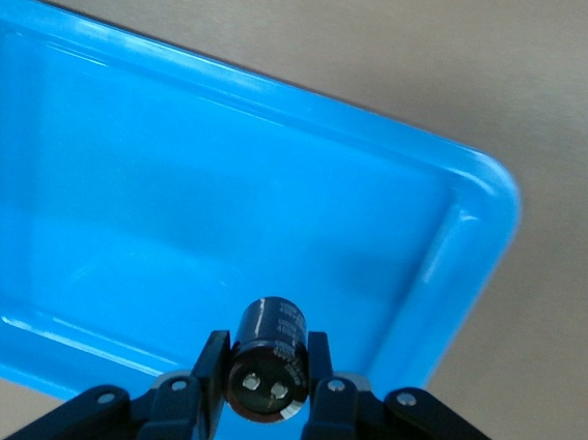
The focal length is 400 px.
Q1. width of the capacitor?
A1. approximately 2.6 centimetres

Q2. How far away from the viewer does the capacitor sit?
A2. approximately 13.9 centimetres

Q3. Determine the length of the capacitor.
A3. approximately 5.0 centimetres

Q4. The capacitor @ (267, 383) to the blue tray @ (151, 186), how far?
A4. approximately 16.2 centimetres

